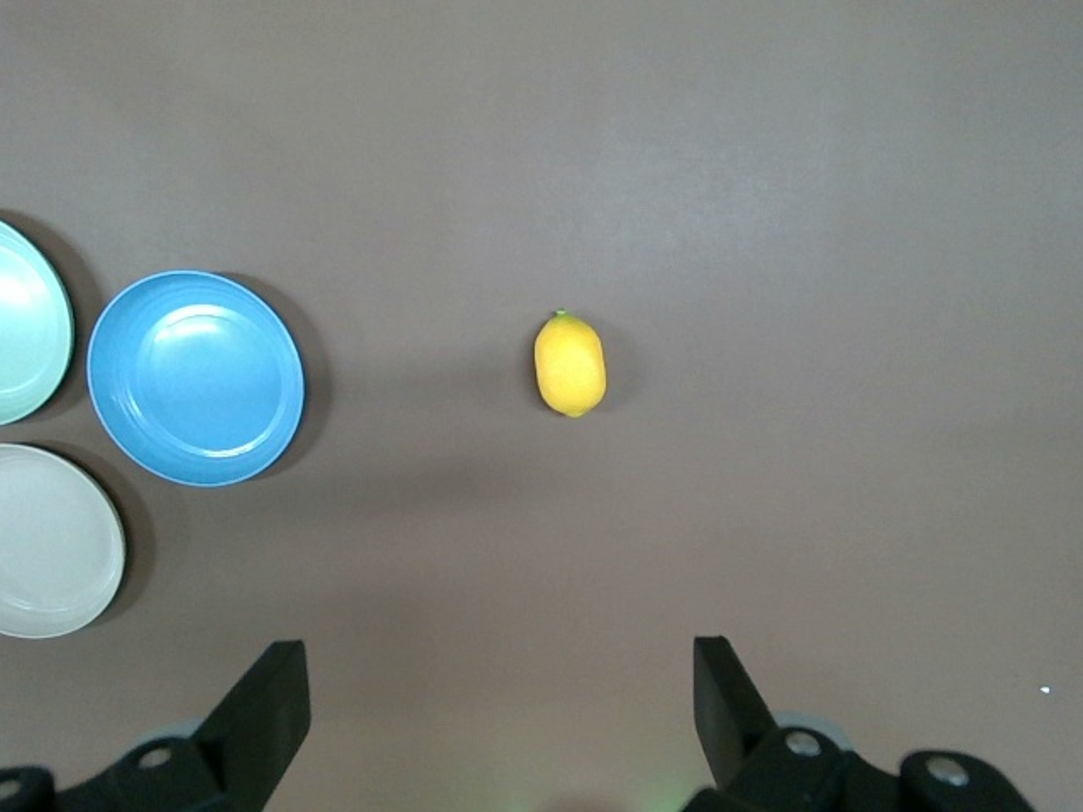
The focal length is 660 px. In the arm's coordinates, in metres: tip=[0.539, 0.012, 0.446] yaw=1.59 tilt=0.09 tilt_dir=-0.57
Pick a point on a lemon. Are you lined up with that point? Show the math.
Lemon: at (569, 362)
Where the gripper would land: (550, 390)
Offset right in the picture: about 0.015 m
Offset up in the picture: about 0.025 m
Picture right, in the arm's axes = (cos(yaw), sin(yaw)) = (cos(1.59), sin(1.59)) = (-0.019, 1.000)
Picture up, in the arm's axes = (-sin(yaw), cos(yaw)) = (-1.000, -0.019)
Move = offset right * picture right + offset up * picture up = 0.015 * (-0.019, 1.000) + 0.025 * (-1.000, -0.019) = (-0.025, 0.015) m
New position = tip + move = (0.539, 0.012) + (-0.025, 0.015) = (0.514, 0.027) m
Length of the move = sqrt((-0.025)^2 + 0.015^2) = 0.029 m
Lined up (within 0.02 m)? 0.029 >= 0.02, so no
